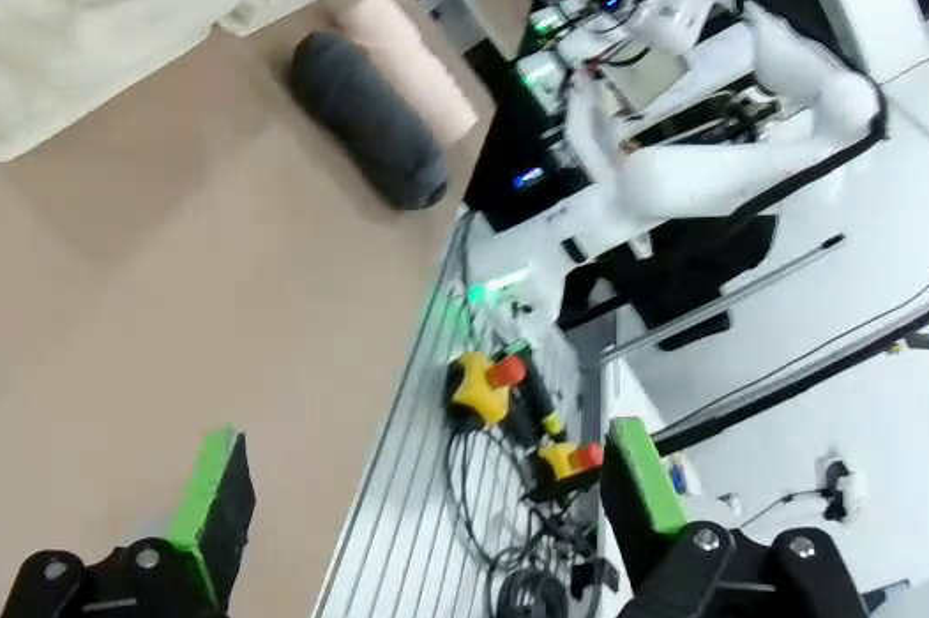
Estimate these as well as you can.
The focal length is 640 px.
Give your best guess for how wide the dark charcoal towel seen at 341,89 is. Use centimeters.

7.5cm

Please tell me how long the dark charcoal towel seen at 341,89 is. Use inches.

8.3in

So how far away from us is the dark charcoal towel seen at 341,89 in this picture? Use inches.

23.5in

